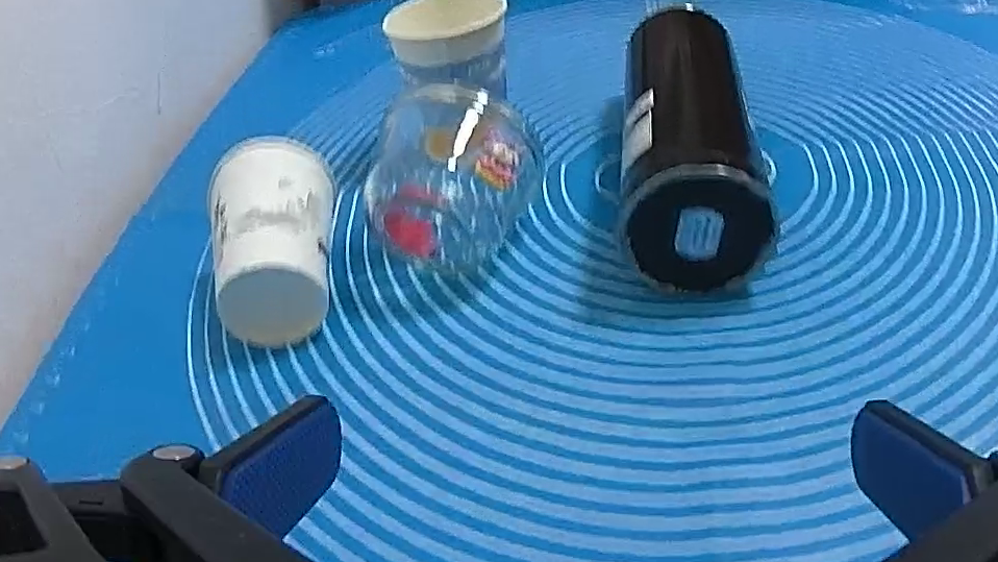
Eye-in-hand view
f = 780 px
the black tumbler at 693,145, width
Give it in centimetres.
~6.1cm
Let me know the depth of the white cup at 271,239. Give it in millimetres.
~316mm
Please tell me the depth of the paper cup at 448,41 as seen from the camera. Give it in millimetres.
~400mm
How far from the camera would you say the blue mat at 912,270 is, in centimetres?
~34.5cm
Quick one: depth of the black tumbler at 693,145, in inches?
~12.8in
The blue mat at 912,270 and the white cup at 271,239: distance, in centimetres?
~29.0cm
